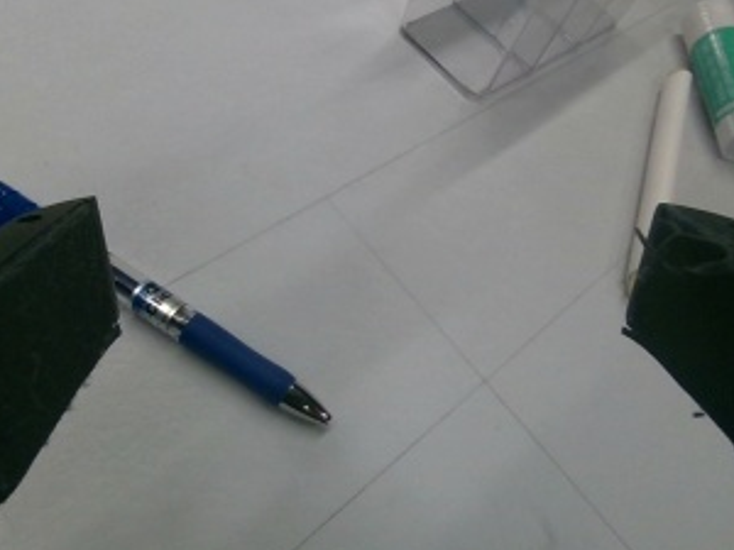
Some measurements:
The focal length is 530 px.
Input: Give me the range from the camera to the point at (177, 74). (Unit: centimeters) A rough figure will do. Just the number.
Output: 22
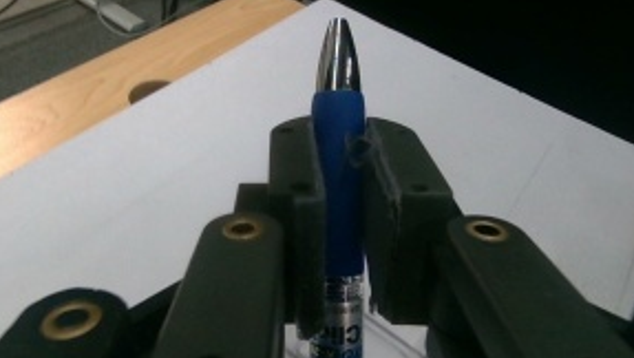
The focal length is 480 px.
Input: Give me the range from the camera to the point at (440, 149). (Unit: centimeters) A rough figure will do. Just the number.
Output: 42
